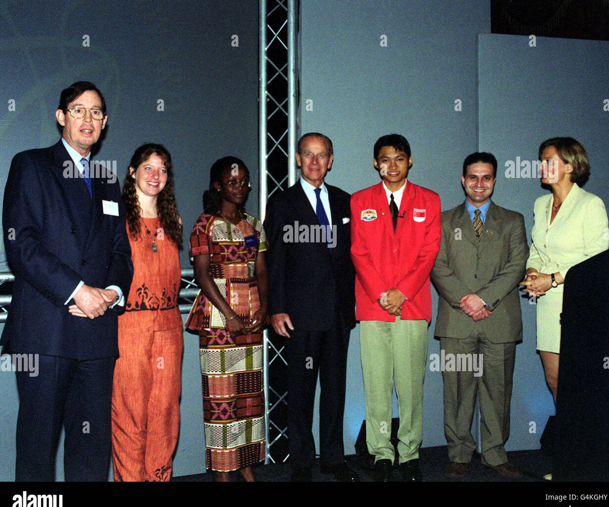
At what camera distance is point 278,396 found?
3.84 meters

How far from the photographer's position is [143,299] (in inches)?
113

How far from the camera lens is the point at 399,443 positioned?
3.42 m

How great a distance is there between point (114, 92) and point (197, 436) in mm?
2329

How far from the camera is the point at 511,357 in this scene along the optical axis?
3536 mm

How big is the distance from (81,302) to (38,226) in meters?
0.38

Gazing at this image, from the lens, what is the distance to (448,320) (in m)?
3.55

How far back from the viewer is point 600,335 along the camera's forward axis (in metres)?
1.74

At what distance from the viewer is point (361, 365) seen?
3967 millimetres

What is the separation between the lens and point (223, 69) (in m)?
3.91

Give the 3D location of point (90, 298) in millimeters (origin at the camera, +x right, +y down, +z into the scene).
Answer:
(-929, 196, 2439)

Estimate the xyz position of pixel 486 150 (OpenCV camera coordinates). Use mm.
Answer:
(1320, -743, 4059)

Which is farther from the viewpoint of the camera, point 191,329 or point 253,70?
point 253,70

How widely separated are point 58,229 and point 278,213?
4.34 feet

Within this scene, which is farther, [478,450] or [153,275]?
[478,450]

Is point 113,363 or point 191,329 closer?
point 113,363

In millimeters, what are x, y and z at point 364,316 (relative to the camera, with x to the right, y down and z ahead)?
(370, 389, 3437)

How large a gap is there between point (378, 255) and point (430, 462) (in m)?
1.48

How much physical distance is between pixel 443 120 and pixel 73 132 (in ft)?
8.72

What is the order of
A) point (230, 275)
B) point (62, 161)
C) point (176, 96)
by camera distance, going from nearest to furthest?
1. point (62, 161)
2. point (230, 275)
3. point (176, 96)

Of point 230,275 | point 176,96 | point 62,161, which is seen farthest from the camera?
point 176,96

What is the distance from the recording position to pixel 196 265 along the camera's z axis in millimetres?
3176

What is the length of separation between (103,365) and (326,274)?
4.55ft
